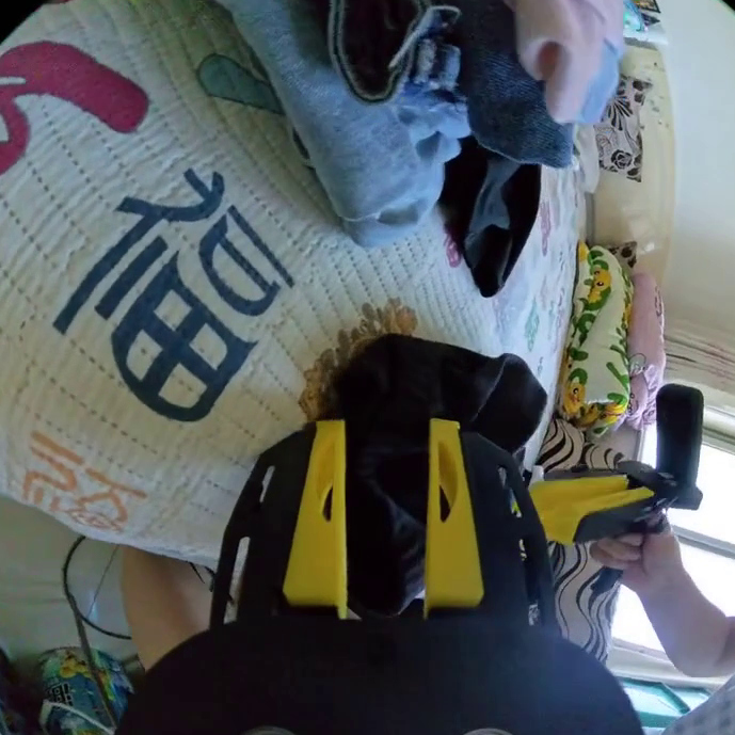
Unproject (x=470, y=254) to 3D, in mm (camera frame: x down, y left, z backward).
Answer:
(-104, -91, -253)

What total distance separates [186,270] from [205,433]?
0.206 ft

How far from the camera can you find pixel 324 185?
0.115 m

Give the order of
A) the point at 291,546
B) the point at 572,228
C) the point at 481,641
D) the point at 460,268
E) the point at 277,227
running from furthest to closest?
the point at 572,228 > the point at 460,268 > the point at 277,227 > the point at 291,546 > the point at 481,641

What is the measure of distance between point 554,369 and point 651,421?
3.137 feet

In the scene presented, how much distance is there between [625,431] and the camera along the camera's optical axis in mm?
1201

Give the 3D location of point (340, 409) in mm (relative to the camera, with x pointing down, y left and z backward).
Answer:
(24, 16, -174)

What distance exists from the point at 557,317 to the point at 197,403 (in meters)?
0.919

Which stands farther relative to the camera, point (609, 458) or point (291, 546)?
point (609, 458)

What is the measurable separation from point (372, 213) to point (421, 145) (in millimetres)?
45

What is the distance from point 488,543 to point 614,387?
4.431ft

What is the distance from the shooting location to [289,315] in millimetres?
137

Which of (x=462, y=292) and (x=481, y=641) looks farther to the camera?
(x=462, y=292)

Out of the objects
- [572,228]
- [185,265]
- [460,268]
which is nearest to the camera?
[185,265]

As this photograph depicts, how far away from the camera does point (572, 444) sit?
3.782 feet

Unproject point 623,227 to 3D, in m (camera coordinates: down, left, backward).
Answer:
(-0.924, -1.511, -1.312)

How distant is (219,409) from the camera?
11.1 centimetres

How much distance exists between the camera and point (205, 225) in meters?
0.104

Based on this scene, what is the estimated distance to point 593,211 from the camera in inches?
54.22

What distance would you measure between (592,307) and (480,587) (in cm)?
150.0

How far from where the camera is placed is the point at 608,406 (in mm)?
1059

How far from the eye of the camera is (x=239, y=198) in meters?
0.115
